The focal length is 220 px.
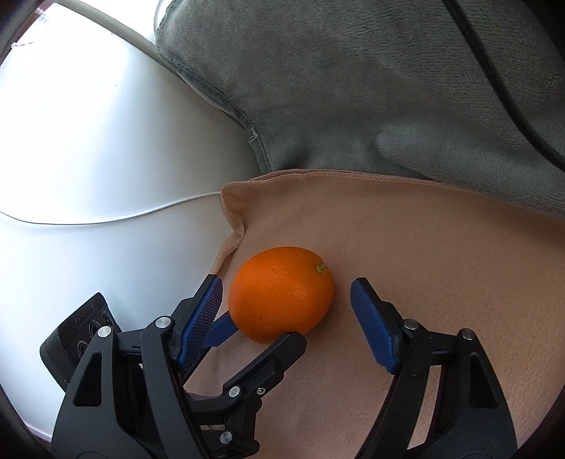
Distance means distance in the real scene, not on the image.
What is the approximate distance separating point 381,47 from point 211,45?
10.5 centimetres

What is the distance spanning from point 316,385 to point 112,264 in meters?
0.198

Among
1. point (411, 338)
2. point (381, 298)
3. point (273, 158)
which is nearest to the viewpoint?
point (411, 338)

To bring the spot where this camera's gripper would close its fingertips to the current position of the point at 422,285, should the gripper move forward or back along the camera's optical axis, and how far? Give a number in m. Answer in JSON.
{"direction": "back", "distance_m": 0.024}

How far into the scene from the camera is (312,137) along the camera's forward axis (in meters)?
0.161

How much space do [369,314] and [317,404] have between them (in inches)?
3.46

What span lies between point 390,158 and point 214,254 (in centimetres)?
19.2

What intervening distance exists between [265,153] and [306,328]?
0.146 meters

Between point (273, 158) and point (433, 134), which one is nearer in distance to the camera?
point (433, 134)

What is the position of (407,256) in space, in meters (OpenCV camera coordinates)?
(0.076, 0.020, 0.118)

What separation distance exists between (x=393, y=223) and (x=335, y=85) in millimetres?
94

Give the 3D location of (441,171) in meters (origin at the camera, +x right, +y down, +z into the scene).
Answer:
(0.092, -0.030, 0.100)

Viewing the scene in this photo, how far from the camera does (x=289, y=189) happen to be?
0.590 feet

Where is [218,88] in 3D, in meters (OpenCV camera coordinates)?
(-0.054, -0.110, 0.148)

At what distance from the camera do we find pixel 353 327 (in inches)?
4.81

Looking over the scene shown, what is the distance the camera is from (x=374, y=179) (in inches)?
5.50

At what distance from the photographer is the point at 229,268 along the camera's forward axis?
0.225 m

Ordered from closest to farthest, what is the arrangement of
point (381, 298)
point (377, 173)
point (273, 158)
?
1. point (381, 298)
2. point (377, 173)
3. point (273, 158)

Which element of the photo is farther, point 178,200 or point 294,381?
point 178,200

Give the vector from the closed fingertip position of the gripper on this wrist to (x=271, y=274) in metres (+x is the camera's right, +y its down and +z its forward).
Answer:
(-0.008, -0.008, -0.010)

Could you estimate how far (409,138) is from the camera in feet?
0.354

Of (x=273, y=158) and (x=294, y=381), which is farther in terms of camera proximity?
(x=273, y=158)

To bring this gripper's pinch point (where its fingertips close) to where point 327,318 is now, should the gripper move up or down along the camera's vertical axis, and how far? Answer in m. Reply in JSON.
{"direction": "down", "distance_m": 0.028}

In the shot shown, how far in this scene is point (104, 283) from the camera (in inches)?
5.82

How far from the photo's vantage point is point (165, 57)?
12.3cm

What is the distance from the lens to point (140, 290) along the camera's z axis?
176 mm

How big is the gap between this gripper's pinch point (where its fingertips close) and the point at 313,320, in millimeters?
29
